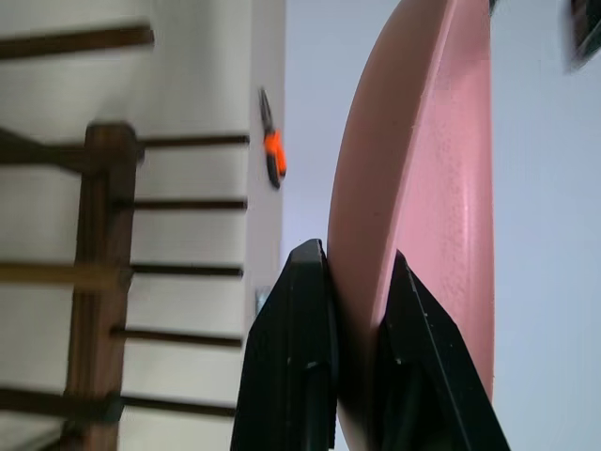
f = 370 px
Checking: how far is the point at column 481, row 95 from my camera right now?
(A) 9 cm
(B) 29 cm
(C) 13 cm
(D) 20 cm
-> D
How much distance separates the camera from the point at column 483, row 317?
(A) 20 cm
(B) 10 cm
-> A
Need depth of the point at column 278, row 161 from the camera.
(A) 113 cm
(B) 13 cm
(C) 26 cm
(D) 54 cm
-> D
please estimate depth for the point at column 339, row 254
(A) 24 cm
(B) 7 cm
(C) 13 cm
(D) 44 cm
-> B
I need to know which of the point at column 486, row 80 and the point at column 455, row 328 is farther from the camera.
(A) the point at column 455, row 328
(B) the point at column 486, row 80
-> B
